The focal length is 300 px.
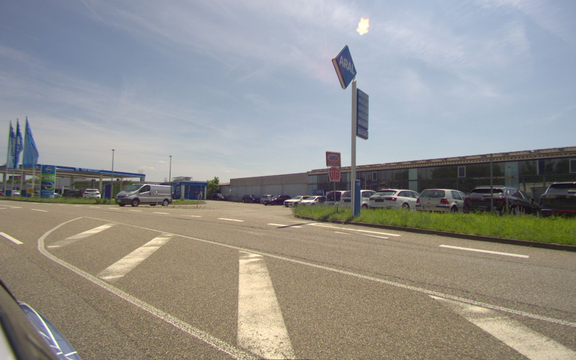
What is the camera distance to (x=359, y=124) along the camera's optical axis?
49.4ft

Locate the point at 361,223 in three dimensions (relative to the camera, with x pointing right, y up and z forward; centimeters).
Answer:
(276, -153, 1055)

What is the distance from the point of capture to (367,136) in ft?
51.0

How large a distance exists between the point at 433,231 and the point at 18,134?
4893 centimetres

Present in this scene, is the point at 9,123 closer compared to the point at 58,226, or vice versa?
the point at 58,226

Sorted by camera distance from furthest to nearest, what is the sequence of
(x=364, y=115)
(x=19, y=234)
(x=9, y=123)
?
1. (x=9, y=123)
2. (x=364, y=115)
3. (x=19, y=234)

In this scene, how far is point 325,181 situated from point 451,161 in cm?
2026

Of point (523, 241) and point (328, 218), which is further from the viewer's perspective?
point (328, 218)

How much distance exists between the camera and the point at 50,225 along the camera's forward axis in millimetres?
10760

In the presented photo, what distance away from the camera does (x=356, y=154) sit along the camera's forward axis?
572 inches

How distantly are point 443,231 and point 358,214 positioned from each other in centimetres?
342

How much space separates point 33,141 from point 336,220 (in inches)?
1667

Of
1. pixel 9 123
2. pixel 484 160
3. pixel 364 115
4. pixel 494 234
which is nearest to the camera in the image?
pixel 494 234

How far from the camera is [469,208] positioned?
1218 cm

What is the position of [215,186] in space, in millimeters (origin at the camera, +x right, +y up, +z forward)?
(-15117, -1585, 66377)

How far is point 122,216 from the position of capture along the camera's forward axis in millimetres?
13857

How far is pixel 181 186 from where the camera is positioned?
6201cm

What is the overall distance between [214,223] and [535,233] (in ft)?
30.6

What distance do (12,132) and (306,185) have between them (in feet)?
132

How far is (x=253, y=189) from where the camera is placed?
183 feet

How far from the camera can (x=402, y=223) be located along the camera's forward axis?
9649mm

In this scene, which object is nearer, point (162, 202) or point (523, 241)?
point (523, 241)

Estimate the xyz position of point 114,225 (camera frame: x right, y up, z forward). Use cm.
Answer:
(-588, -158, 1040)
